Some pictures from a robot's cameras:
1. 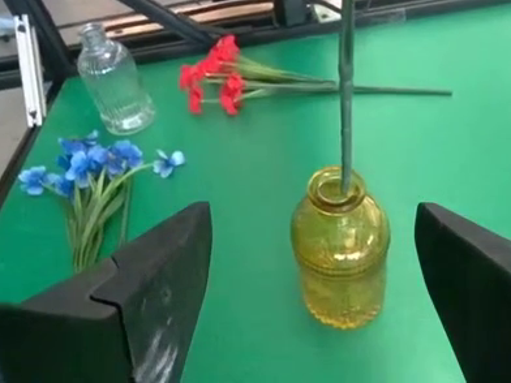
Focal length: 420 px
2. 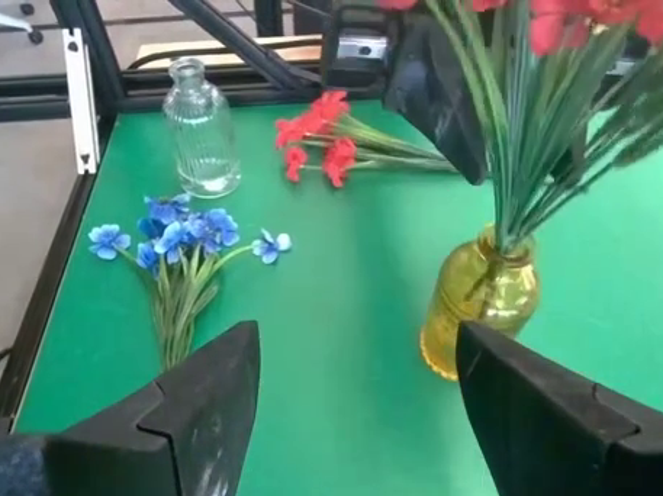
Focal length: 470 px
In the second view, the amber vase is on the right.
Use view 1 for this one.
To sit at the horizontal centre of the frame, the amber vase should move left.
